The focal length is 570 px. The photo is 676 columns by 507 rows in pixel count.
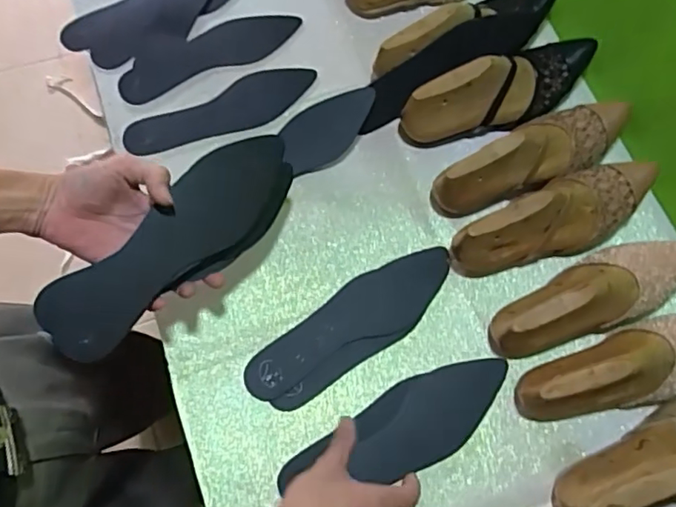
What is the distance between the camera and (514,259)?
2.099 feet

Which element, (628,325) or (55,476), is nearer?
(55,476)

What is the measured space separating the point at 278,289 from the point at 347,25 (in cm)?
40.7

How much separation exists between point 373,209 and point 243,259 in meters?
0.170

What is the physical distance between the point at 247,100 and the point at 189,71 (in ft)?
0.295

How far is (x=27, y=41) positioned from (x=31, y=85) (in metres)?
0.341

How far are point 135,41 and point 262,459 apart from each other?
56.7 cm

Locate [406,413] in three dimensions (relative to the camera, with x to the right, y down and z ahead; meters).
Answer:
(0.074, 0.173, 0.613)

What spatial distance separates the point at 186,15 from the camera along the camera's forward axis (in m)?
0.794

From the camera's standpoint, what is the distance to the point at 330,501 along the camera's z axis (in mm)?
490

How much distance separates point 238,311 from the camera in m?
0.645

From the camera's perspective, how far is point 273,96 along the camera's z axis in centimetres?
75.5

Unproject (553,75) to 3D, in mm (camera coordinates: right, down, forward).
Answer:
(270, -223, 703)

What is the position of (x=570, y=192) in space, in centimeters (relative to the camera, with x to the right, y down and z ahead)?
(25.3, -6.6, 61.1)

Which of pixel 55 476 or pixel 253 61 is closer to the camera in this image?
pixel 55 476

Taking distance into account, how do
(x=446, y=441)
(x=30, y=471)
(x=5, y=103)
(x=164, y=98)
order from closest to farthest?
1. (x=30, y=471)
2. (x=446, y=441)
3. (x=164, y=98)
4. (x=5, y=103)

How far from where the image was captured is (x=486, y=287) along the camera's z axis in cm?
66.3

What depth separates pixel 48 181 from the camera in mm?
507

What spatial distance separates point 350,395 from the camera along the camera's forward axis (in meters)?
0.620

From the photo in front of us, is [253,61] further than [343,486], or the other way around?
[253,61]

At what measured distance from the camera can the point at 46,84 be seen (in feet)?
5.539

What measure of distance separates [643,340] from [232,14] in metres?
0.669

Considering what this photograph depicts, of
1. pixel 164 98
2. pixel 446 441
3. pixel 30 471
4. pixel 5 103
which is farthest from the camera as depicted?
pixel 5 103
